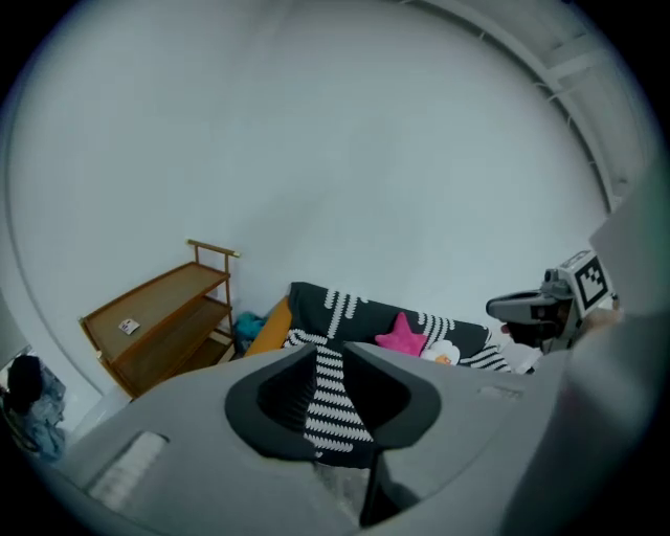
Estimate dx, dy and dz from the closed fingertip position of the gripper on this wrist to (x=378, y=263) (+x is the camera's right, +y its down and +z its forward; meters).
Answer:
(0.241, -0.088, 0.752)

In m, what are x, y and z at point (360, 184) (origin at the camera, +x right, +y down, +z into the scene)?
(0.135, -0.426, 0.733)

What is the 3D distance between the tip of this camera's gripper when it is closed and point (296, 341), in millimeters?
847

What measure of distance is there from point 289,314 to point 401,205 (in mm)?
845

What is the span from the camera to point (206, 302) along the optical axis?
33.40 inches

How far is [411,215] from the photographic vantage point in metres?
0.760

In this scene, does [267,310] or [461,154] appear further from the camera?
[267,310]

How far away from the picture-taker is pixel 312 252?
0.876m

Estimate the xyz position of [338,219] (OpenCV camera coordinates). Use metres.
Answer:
(0.026, -0.263, 0.802)

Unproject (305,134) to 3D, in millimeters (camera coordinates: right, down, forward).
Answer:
(-145, -688, 654)

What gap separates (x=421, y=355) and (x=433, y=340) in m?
0.140

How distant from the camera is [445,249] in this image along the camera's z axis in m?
0.801

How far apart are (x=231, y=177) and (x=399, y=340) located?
1310 mm

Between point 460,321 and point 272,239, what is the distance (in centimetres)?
138.9

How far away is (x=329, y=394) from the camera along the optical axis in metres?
0.609

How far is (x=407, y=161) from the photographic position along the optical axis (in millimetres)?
668

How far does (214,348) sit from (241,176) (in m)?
1.209

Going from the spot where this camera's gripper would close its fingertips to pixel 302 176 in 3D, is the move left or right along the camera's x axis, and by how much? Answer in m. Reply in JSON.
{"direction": "left", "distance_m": 0.171}

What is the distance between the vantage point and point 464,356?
95.5cm

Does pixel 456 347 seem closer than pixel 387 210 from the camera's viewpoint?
No

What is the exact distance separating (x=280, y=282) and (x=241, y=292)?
32.3 cm

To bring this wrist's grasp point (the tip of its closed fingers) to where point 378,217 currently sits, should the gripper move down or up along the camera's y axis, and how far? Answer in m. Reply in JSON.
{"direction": "up", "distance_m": 0.325}

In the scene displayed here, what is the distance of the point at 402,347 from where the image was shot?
29.94 inches

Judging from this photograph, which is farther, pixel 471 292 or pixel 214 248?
pixel 471 292

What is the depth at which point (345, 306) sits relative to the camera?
90.9 centimetres
